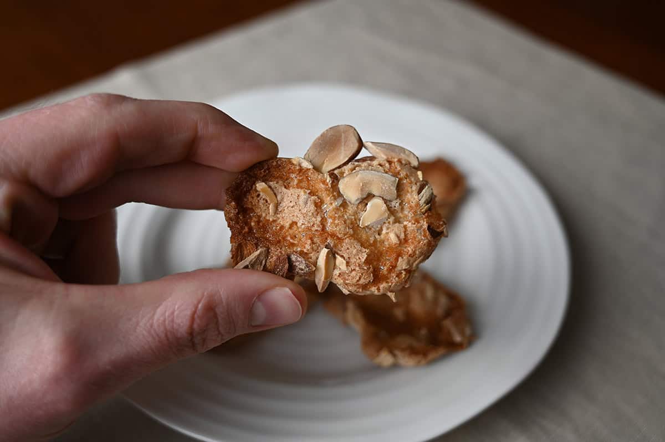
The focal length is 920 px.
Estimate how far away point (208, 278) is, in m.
0.232
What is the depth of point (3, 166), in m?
0.252
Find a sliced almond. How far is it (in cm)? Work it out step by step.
Position in the image: (333, 147)
Edge pixels: (310, 162), (357, 133)
Apparent span = sqrt((357 - 310)^2 + (162 - 133)^2) = 55 px
True span ≈ 1.5 cm
Depth = focal length * true span / apparent span = 920 * 1.5 / 55 = 25.1 cm
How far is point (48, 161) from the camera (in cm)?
25.6
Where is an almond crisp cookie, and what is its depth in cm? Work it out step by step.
Position in the image: (336, 215)
Edge pixels: (224, 210), (443, 220)
Apparent span = sqrt((443 - 224)^2 + (220 - 210)^2) = 219 px
True span ≈ 5.9 cm
Depth = focal length * true span / apparent span = 920 * 5.9 / 219 = 24.8 cm
